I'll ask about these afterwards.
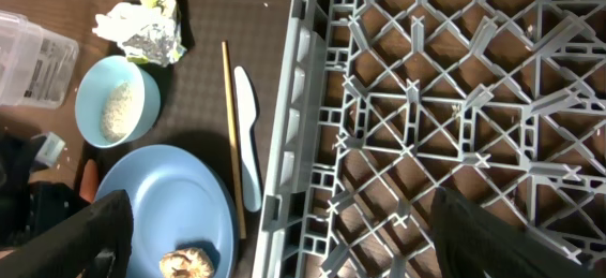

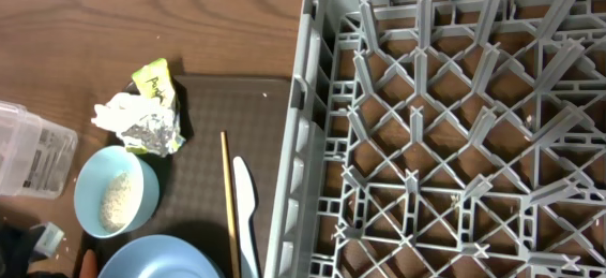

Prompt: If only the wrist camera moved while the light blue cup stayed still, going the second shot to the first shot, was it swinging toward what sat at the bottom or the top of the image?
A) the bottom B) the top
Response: A) the bottom

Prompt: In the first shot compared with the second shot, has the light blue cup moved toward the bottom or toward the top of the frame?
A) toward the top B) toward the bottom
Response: A) toward the top

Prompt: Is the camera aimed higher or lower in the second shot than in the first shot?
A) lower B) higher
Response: B) higher

